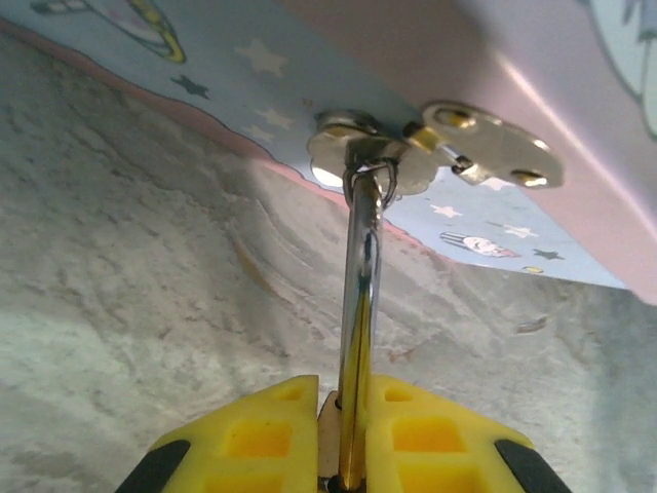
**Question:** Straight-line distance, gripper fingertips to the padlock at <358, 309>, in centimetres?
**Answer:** 4.0

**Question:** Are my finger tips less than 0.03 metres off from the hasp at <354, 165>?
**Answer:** no

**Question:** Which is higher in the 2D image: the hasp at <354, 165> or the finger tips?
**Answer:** the hasp at <354, 165>

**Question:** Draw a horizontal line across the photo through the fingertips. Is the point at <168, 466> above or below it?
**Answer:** below

